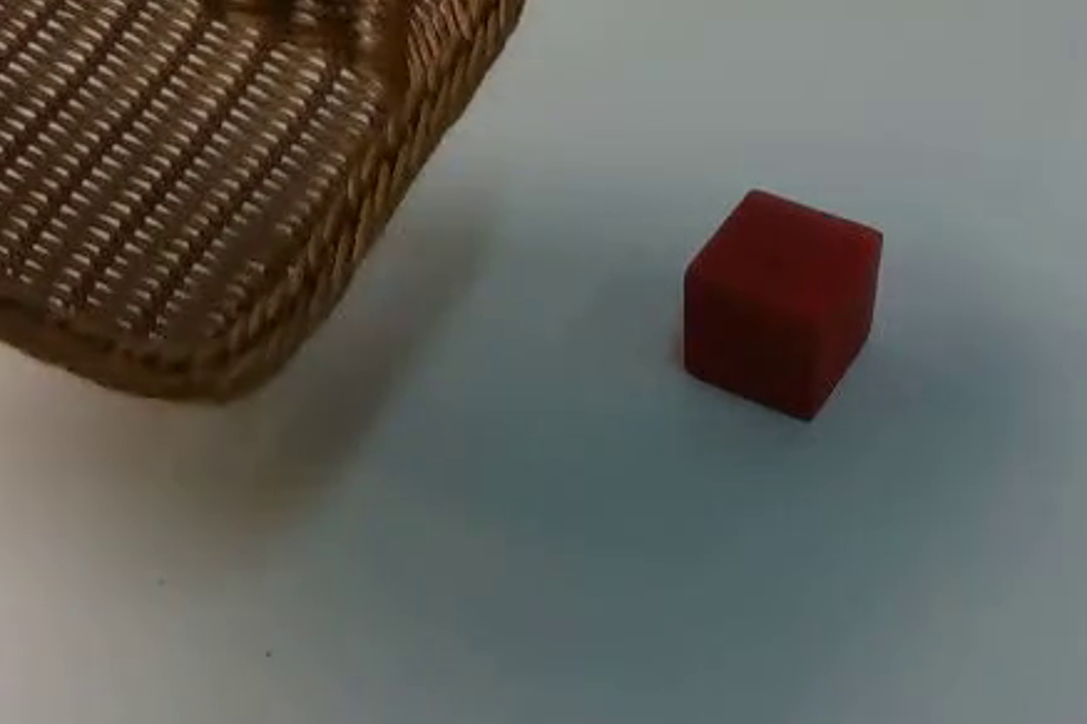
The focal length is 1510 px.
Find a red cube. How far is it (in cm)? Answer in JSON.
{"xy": [779, 292], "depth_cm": 48.2}
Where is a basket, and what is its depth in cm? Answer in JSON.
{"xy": [105, 83], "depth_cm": 51.9}
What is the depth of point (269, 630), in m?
0.47
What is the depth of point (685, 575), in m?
0.47
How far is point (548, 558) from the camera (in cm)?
48.3
